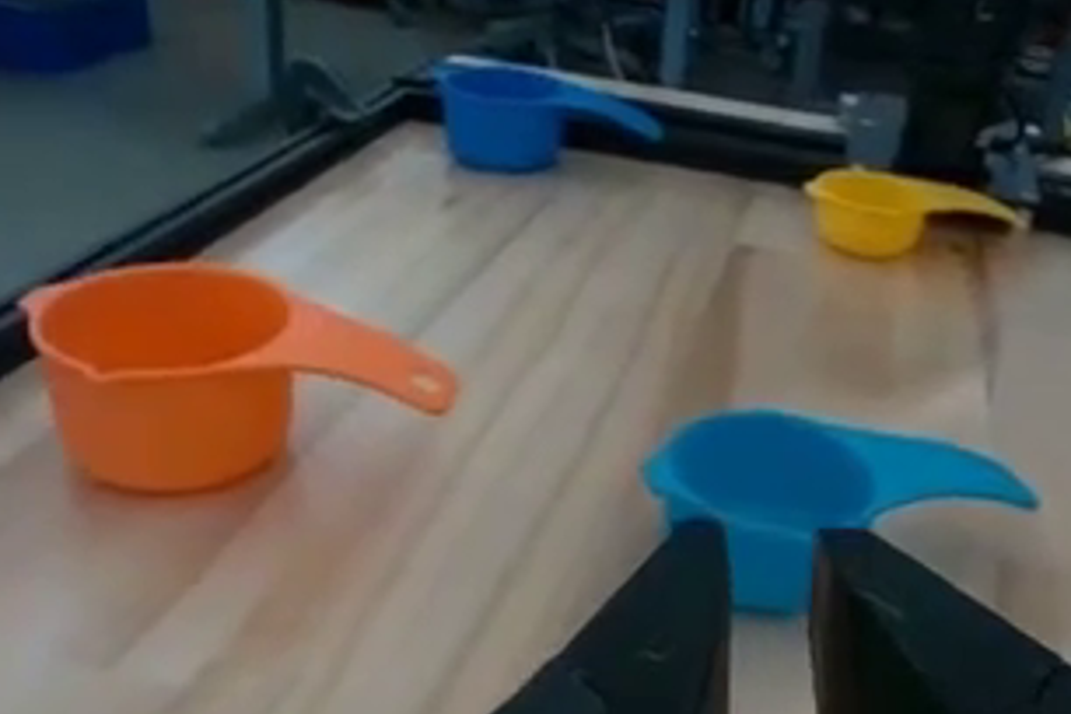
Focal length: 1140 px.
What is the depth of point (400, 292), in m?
0.544
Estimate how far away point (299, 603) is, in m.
0.349
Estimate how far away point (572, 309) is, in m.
0.551
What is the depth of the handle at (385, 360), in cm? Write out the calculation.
True size ≈ 6.0 cm
Edges: (283, 335), (456, 378)
Apparent size = √((456 - 283)² + (378 - 335)²) = 178 px
Depth = focal length × true size / apparent size = 1140 × 6.0 / 178 = 38.4 cm
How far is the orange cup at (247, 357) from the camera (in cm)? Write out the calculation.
True size ≈ 10.5 cm
Edges: (55, 406), (374, 326)
Apparent size = √((374 - 55)² + (406 - 326)²) = 329 px
Depth = focal length × true size / apparent size = 1140 × 10.5 / 329 = 36.4 cm
